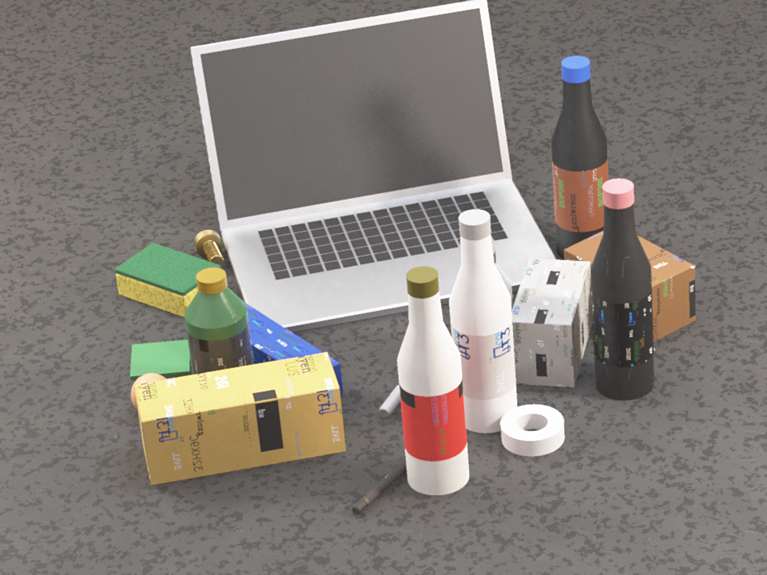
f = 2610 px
the spot at (11, 193) depth beyond the box @ (551, 322) (m): 0.5
d(the bottle @ (621, 301), the box @ (551, 322)) (m): 0.1
the spot at (599, 273) depth estimate (m): 2.6
